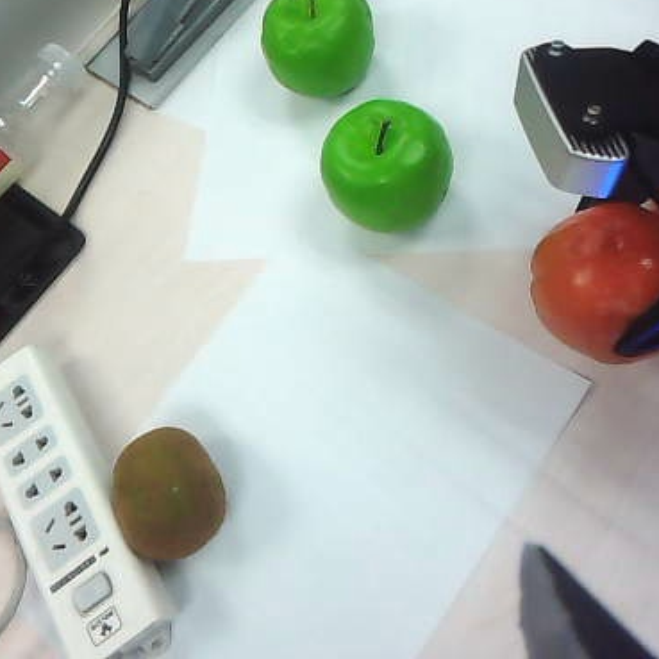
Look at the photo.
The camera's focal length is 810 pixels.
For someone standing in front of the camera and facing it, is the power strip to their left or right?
right

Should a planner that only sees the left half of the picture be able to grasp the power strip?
yes

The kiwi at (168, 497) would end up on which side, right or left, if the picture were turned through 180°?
right

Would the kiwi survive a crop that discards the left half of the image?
no

